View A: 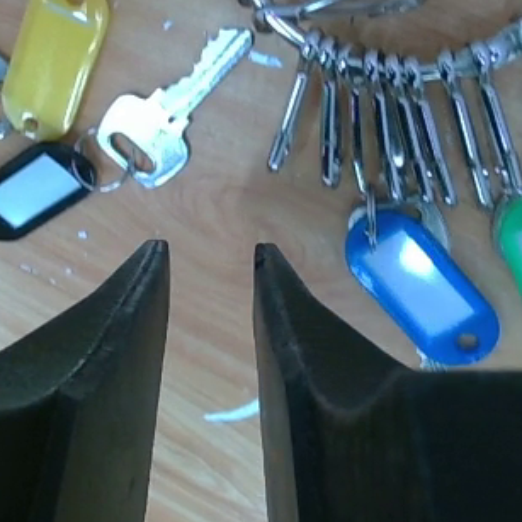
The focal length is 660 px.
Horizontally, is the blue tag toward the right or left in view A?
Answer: Right.
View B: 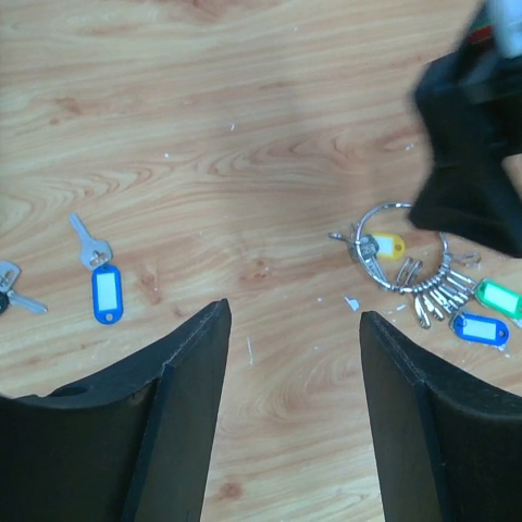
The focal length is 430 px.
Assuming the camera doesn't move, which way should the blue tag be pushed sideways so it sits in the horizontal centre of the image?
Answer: Right.
